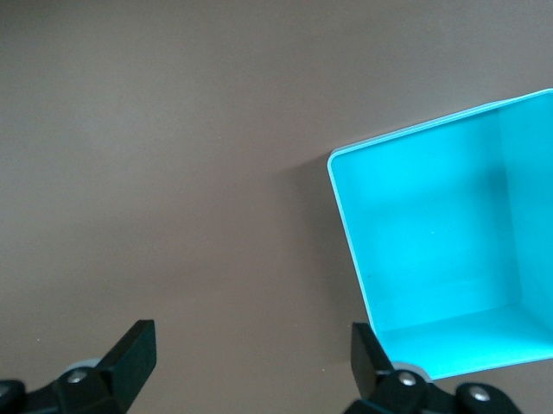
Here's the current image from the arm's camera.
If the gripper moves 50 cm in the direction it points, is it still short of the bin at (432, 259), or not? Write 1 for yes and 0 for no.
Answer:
0
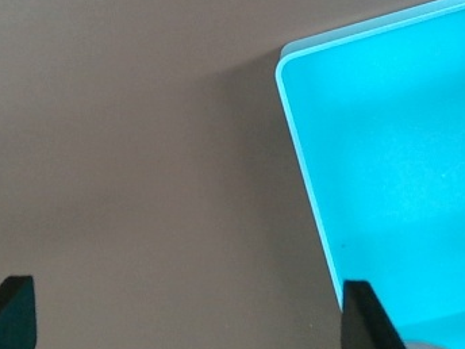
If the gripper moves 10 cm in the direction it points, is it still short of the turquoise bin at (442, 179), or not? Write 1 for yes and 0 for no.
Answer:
1
